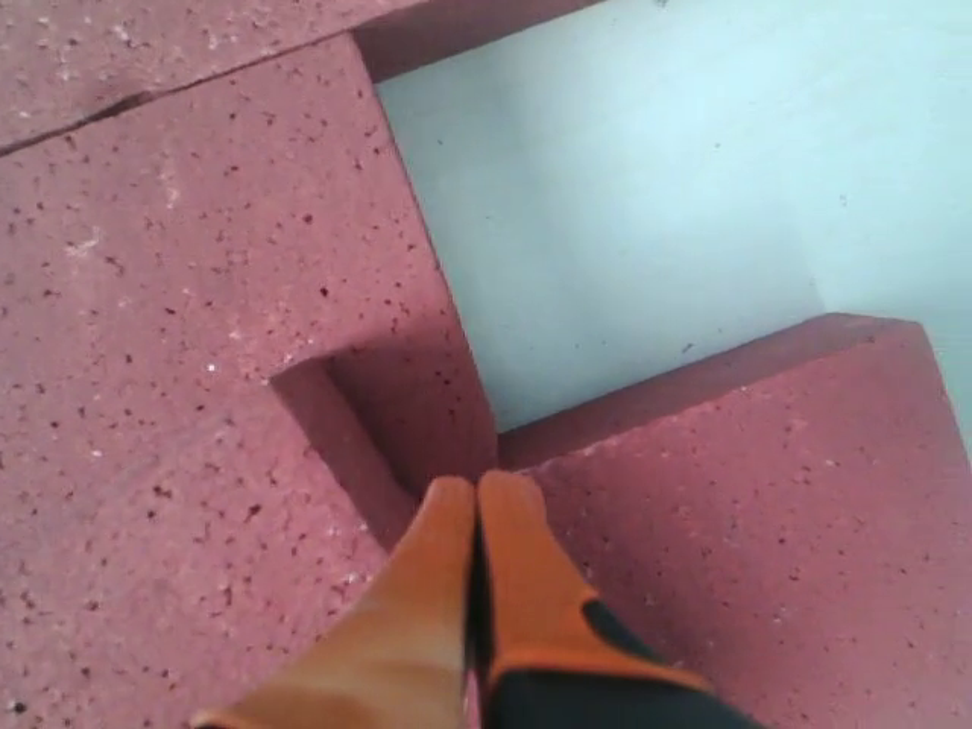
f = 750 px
- How far must I push the gripper forward so the fingertips line up with the brick near [764, 501]? Reply in plain English.
- 67 millimeters more.
- Is the brick near [764, 501] sitting left or right of the fingertips? Reply in plain English.
- From what I can see, right.
